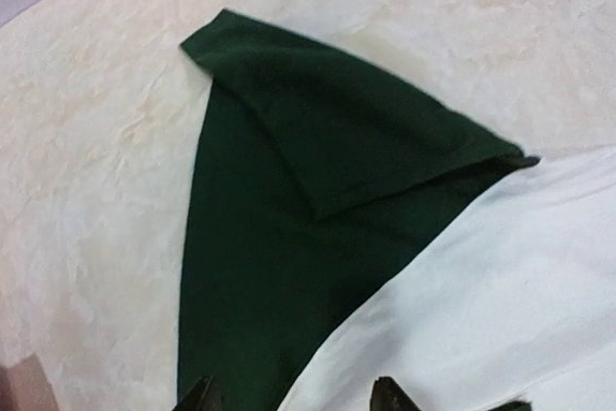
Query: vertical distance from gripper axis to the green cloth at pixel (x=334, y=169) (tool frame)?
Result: up by 0.7 in
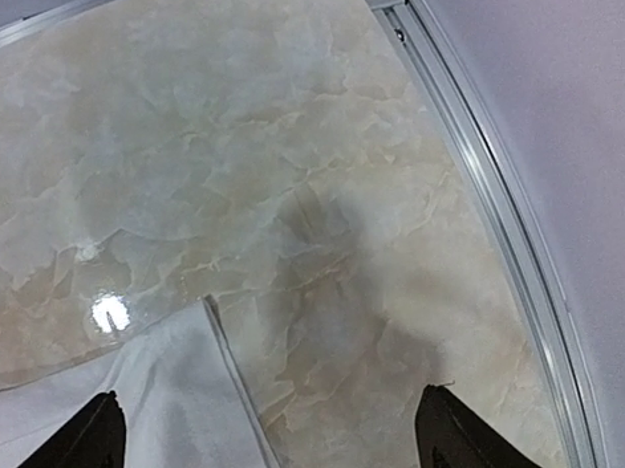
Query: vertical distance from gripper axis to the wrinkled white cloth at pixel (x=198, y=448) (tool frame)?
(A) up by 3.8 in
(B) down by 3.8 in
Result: (B)
